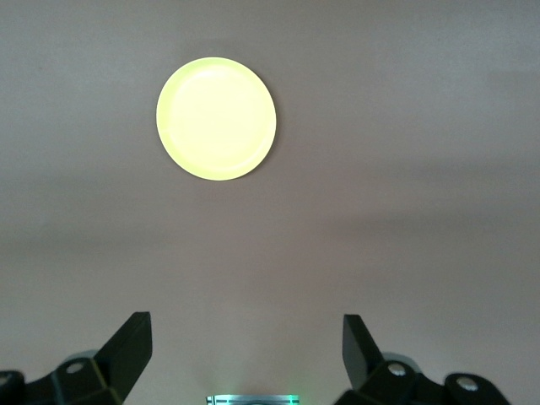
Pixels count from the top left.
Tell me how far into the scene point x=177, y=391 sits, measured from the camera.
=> 681 mm
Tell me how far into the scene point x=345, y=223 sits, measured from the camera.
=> 565 mm
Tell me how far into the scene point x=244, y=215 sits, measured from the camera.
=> 564 mm
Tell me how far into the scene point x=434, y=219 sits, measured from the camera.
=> 560 mm
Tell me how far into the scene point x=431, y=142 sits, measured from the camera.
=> 521 mm
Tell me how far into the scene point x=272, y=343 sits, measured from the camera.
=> 642 mm
